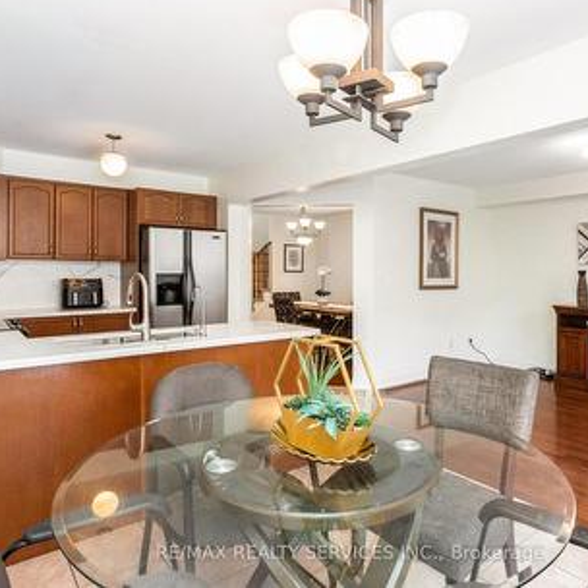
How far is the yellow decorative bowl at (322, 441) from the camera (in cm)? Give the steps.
Edge pixels: (275, 433), (371, 440)
Actual size ≈ 28.7 cm
Size in the image = √((371 − 275)² + (440 − 433)²) = 96 px
Focal length ≈ 470 px
Depth = focal length × actual size / size in the image = 470 × 28.7 / 96 = 140.5 cm
